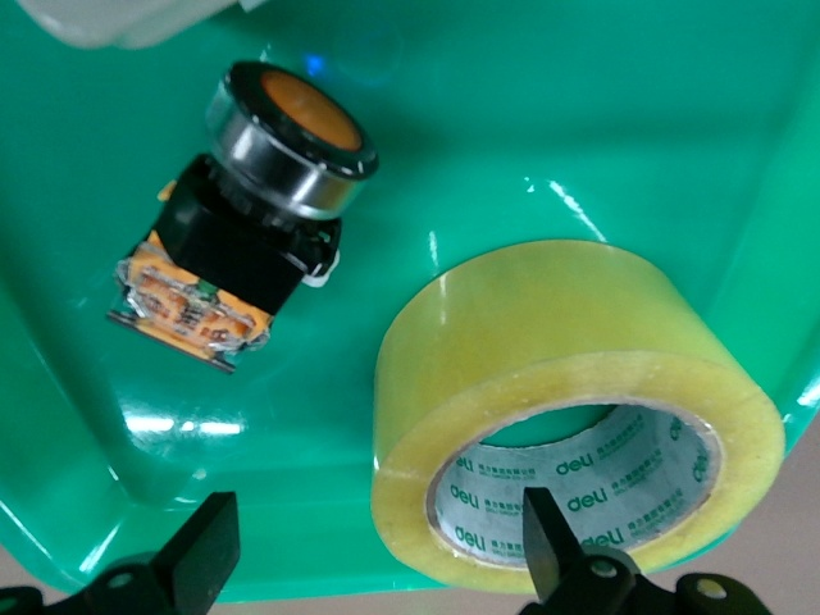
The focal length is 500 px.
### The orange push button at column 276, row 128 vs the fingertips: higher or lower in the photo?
Higher

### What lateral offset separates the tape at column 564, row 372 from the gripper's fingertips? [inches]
Right: 1.7 inches

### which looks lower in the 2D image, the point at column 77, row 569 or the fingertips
The point at column 77, row 569

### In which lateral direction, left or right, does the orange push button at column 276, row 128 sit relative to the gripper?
Left

